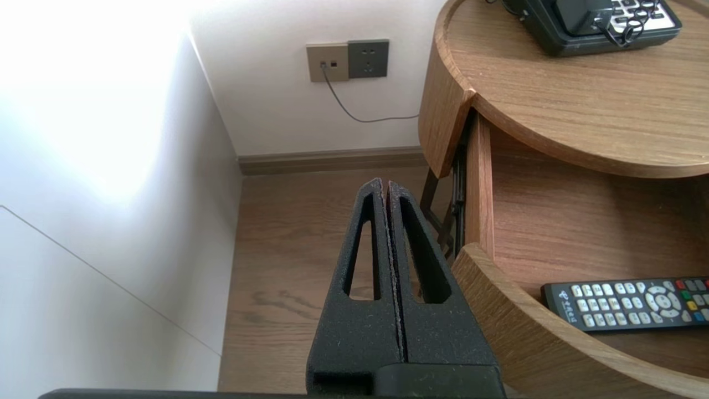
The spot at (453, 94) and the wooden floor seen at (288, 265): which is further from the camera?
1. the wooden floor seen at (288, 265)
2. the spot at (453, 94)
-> 1.
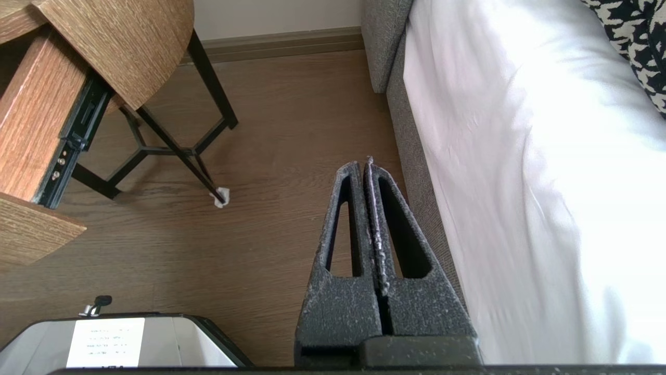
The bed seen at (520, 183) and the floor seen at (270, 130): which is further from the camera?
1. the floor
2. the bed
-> 1.
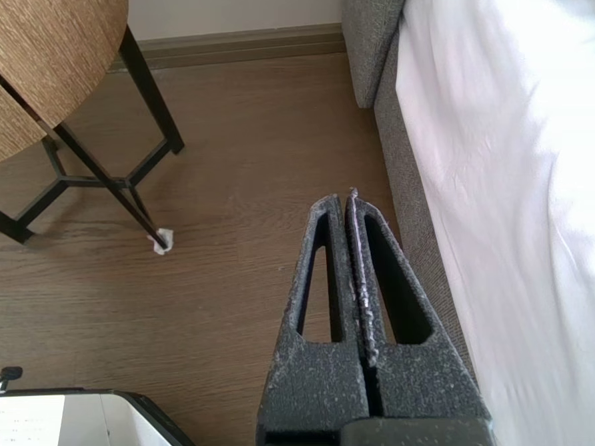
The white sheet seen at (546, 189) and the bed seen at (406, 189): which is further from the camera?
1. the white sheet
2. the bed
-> 2.
